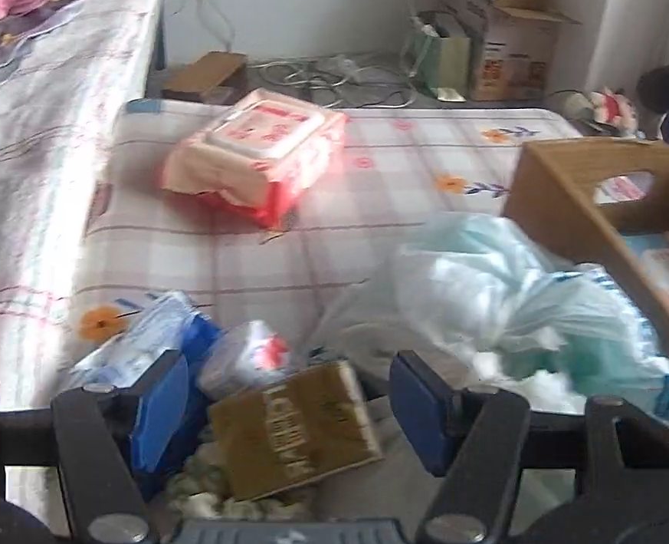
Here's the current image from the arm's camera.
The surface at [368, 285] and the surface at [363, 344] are 4.8 cm apart.
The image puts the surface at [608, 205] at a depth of 50.2 cm.
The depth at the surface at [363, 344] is 31.7 cm.
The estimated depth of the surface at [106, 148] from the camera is 53.4 cm.
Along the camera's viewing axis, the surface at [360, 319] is 32.7 cm out.
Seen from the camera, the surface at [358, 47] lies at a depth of 196.0 cm.
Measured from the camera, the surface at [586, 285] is 27.1 cm away.
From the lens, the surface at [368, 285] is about 35.3 cm away.
